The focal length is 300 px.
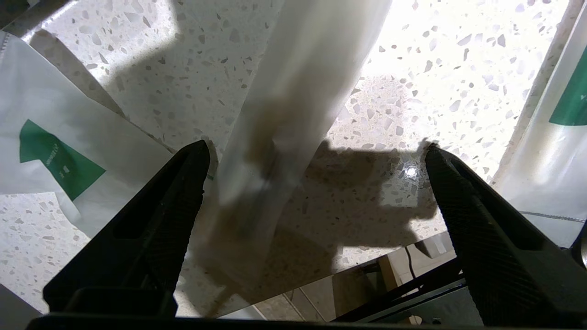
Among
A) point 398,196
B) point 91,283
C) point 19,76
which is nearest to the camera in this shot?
point 91,283

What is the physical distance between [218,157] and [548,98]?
133 millimetres

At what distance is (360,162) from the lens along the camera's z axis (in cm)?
13.4

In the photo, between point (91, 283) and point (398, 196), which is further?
point (398, 196)

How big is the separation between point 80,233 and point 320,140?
0.445ft

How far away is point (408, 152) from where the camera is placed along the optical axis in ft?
0.430

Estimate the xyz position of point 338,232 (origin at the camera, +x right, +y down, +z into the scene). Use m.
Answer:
(0.023, 0.032, 0.152)

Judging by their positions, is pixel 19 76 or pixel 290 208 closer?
pixel 19 76

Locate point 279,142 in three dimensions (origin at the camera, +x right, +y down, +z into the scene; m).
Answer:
(-0.006, -0.011, 0.128)

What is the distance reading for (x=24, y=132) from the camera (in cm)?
10.1

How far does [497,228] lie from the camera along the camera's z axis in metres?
0.076

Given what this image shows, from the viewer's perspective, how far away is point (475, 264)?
0.085 meters

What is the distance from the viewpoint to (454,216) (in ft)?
0.321

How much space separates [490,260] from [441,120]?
65mm

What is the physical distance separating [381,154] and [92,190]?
0.117m

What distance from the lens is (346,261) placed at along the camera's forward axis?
16.1 centimetres

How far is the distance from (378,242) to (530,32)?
0.353 ft

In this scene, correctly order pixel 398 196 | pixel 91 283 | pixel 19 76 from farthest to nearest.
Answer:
pixel 398 196
pixel 19 76
pixel 91 283

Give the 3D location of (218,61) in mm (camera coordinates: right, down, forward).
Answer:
(-29, -41, 116)

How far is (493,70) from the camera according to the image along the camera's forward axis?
0.114 m

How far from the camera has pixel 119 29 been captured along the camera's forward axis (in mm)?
111

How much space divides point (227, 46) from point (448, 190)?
0.316 feet

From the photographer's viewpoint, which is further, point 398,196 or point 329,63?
point 398,196
